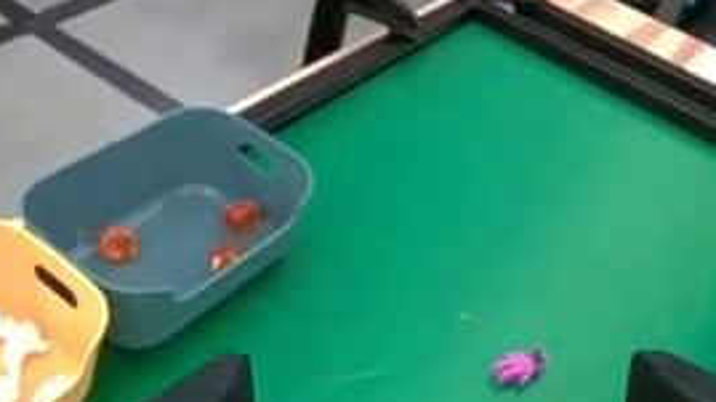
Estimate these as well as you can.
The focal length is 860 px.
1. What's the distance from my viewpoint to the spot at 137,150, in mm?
The spot at 137,150 sits about 517 mm away.
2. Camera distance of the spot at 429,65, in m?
It's about 0.753 m away.
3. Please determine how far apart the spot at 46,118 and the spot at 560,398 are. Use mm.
Around 1612 mm.
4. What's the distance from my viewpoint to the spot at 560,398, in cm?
49.5 cm, roughly.
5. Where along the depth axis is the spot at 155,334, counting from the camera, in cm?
It's roughly 45.3 cm from the lens.
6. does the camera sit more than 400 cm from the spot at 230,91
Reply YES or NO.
NO.
